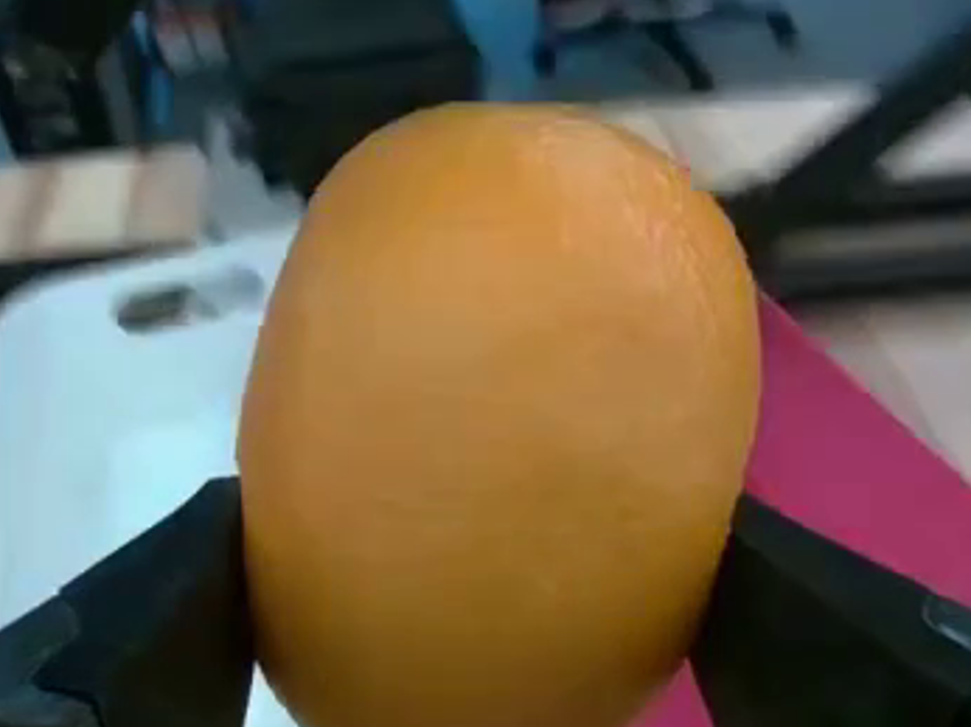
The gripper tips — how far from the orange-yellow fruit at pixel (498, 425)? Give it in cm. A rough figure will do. 3 centimeters
